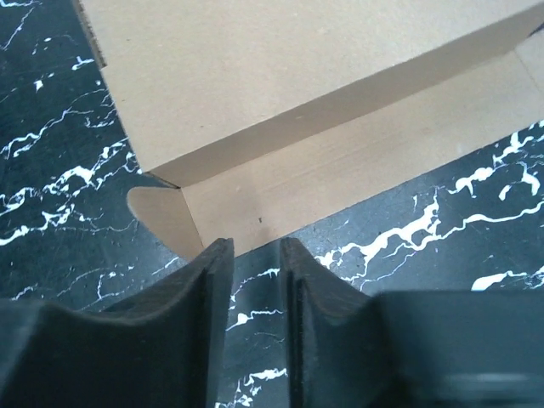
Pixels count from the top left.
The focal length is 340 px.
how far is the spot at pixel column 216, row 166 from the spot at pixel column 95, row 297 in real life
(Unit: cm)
12.2 cm

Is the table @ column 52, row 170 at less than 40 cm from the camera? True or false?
true

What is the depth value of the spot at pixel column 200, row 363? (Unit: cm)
7.2 cm

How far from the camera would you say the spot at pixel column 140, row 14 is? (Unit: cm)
17.6 cm

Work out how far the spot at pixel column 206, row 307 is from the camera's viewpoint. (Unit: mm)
80 mm

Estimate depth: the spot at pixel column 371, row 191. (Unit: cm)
22.9 cm

